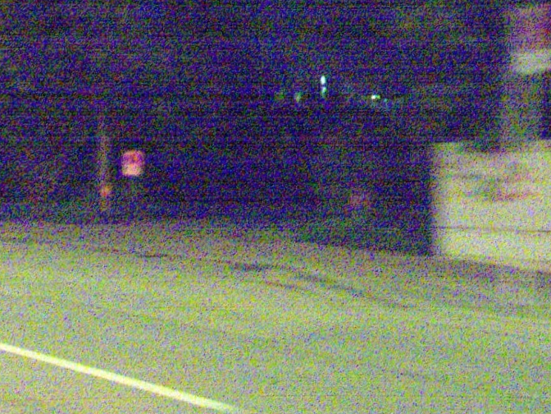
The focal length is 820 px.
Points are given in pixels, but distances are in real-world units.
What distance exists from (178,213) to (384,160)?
10699mm

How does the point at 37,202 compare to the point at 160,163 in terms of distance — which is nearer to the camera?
the point at 37,202

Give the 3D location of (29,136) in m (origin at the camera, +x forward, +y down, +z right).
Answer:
(23.27, -1.93, -6.82)

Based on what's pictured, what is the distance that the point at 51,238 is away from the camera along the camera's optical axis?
16997mm

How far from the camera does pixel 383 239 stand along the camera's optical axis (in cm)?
1308

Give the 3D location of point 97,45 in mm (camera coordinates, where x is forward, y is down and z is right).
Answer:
(17247, -3290, -3709)

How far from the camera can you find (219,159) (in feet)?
93.2

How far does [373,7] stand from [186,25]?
23.5 feet

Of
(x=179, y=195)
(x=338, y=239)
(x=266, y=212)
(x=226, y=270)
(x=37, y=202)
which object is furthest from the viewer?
(x=179, y=195)

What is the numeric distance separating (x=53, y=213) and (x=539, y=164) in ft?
41.2

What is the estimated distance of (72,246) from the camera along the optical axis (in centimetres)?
1587

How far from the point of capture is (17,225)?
20.2 metres

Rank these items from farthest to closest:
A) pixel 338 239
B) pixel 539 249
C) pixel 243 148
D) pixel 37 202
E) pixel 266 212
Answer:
pixel 243 148 → pixel 266 212 → pixel 37 202 → pixel 338 239 → pixel 539 249

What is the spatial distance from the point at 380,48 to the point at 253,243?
4132 mm

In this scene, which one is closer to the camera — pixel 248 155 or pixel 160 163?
pixel 160 163

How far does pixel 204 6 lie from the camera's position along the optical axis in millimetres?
19563

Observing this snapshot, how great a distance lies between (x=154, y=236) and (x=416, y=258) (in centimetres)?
614

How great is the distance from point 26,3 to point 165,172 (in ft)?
38.0

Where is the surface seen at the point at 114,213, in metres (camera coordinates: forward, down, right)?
(19.40, 0.14, -3.71)

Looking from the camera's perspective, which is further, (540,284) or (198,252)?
(198,252)

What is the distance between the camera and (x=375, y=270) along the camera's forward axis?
10900 mm

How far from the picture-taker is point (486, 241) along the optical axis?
448 inches

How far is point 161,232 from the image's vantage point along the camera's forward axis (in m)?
17.1
